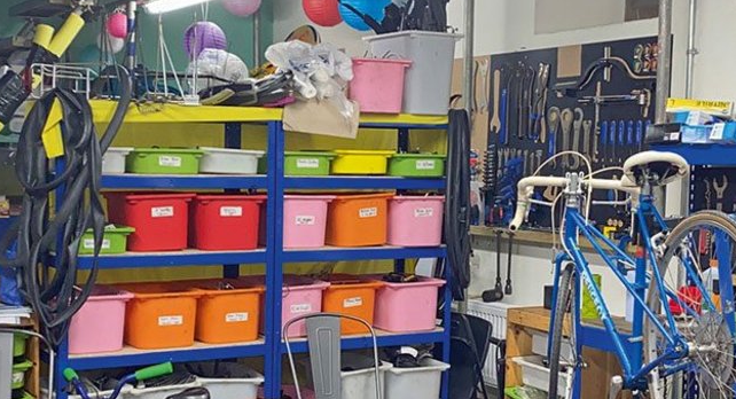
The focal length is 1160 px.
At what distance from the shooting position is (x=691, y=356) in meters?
3.54

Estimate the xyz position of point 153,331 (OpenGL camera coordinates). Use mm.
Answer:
(-938, -577, -5036)

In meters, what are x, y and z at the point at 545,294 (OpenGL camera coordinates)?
(0.84, -0.45, -5.50)

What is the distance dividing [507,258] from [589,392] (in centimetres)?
158

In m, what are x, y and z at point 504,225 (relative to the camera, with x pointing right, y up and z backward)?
(0.73, -0.14, -6.18)

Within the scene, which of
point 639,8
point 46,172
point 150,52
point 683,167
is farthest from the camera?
point 150,52

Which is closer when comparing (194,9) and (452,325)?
(452,325)

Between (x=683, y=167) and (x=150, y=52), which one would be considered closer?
(x=683, y=167)

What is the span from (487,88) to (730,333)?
3.12m

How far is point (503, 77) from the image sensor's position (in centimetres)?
631

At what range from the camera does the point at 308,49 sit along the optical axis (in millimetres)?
5458

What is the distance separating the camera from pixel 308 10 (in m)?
6.13

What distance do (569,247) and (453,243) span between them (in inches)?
71.0

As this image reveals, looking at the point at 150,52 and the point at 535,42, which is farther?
the point at 150,52

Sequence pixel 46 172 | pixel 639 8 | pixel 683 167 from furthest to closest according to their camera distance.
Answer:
pixel 639 8
pixel 46 172
pixel 683 167

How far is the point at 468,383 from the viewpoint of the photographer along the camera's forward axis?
5.89 metres

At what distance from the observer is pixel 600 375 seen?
4.86 metres

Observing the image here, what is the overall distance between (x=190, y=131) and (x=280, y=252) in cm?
79

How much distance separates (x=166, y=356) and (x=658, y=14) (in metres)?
2.68

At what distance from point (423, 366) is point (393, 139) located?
124cm

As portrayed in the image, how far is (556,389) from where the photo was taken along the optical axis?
4039mm

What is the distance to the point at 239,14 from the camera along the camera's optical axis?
7749 mm

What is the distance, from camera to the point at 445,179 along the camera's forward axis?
5813 millimetres
